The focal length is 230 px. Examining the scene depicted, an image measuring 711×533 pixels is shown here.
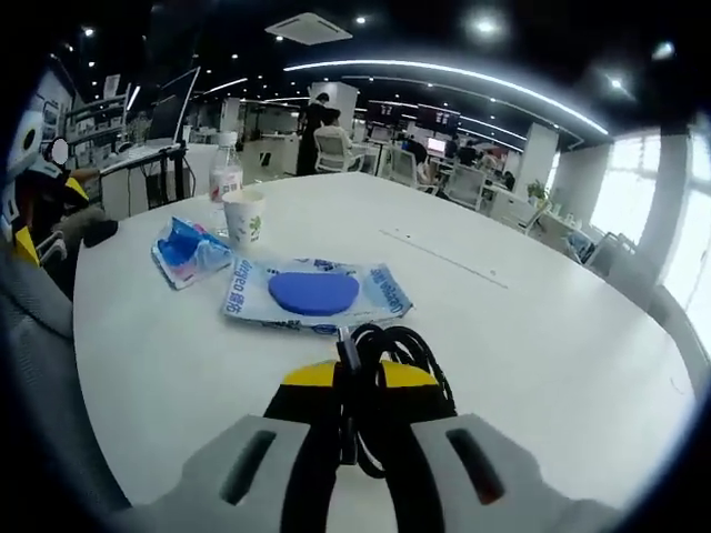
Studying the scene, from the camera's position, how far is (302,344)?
0.213 metres

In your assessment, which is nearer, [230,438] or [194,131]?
[230,438]

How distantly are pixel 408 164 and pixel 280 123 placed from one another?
4478 mm

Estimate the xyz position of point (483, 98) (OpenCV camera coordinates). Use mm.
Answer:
(2775, -3656, 3724)

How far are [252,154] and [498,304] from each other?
5683 millimetres

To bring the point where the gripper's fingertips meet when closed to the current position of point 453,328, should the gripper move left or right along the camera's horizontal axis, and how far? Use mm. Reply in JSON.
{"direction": "right", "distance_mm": 107}

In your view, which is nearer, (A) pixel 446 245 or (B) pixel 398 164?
(A) pixel 446 245

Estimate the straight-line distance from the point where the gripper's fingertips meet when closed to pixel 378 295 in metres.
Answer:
0.157

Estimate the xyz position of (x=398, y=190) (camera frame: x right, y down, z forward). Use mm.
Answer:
(158, -291, 909)

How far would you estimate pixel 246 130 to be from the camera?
4738 millimetres

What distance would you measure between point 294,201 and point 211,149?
5.263ft

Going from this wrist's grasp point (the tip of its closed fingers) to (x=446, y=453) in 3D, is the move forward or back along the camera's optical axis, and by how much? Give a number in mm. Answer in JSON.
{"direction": "back", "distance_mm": 84}

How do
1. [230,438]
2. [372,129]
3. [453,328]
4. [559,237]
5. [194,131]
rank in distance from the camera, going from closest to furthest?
[230,438] → [453,328] → [559,237] → [372,129] → [194,131]

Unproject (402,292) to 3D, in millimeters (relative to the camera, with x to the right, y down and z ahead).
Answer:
(51, 35, 270)

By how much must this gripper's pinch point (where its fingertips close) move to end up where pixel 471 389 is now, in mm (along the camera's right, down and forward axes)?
(101, 71, 62)

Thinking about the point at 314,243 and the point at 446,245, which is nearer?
the point at 314,243

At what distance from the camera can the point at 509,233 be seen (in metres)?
0.728

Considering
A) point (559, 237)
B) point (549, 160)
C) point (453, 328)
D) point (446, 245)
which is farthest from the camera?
point (549, 160)

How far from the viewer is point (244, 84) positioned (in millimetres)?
4234

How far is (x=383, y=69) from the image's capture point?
379.2 centimetres

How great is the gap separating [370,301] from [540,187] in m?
3.523

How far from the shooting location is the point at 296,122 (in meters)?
5.068

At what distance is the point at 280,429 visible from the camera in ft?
0.177

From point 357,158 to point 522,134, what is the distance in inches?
162.66

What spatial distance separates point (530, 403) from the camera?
169 millimetres

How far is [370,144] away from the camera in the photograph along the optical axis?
339.5 cm

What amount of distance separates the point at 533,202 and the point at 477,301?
10.311 ft
